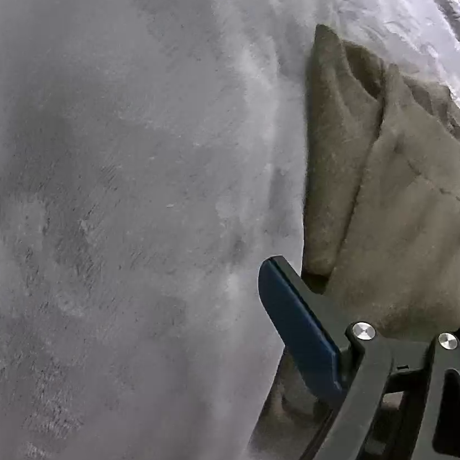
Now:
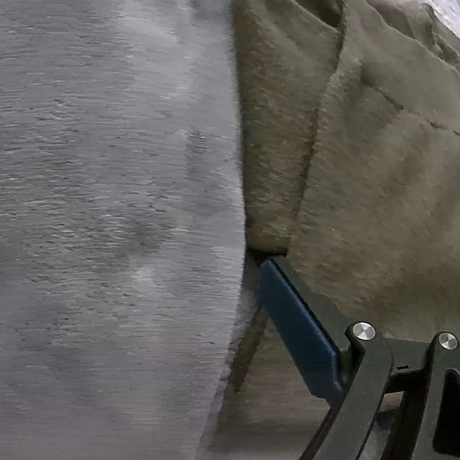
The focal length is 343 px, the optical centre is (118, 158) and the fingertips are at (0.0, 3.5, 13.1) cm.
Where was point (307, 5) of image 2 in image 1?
[357, 77]
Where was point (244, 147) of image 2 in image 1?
[308, 187]
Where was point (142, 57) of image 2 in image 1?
[252, 98]
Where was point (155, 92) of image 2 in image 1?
[257, 130]
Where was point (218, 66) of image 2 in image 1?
[295, 117]
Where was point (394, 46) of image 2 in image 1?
[419, 121]
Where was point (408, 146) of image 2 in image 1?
[422, 205]
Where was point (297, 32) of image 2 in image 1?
[351, 100]
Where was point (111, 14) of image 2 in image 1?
[234, 57]
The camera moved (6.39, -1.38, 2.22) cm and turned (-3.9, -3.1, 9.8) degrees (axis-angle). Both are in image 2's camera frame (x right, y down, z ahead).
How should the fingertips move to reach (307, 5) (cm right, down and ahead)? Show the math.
Same point in image 1: (357, 77)
Lens distortion: too large to triangulate
Depth by eye ~ 18.4 cm
Right of the camera ~ 12.4 cm
Down from the camera ~ -10.1 cm
From the fingertips = (right, down, depth) - fingertips = (12.4, -10.1, 18.4) - (0.0, 3.5, 13.1) = (12.4, -13.6, 5.3) cm
Is that point where the fingertips would close? no
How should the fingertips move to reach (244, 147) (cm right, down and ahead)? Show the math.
Same point in image 1: (308, 187)
Lens distortion: too large to triangulate
Depth by eye ~ 14.6 cm
Right of the camera ~ 5.6 cm
Down from the camera ~ -0.5 cm
From the fingertips = (right, down, depth) - fingertips = (5.6, -0.5, 14.6) - (0.0, 3.5, 13.1) = (5.6, -4.0, 1.5) cm
Is that point where the fingertips would close? no
